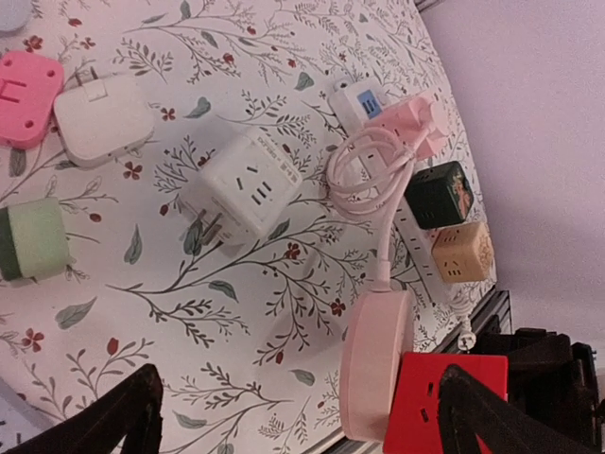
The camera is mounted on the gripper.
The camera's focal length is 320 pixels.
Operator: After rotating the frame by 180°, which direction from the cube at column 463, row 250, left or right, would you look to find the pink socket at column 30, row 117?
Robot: Right
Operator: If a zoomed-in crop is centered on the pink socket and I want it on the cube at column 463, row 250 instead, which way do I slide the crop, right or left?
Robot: Right
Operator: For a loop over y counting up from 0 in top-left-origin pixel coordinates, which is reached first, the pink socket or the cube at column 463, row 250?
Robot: The pink socket
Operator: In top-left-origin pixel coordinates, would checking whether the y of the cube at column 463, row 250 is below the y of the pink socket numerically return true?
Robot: No
